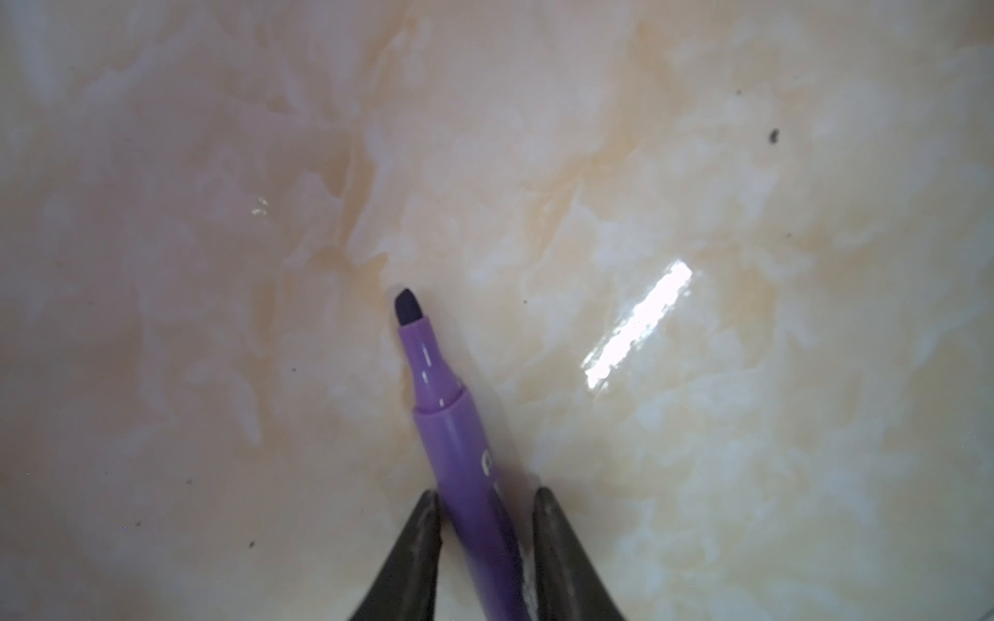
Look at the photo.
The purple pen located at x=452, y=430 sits 27 mm from the gripper's fingertips.
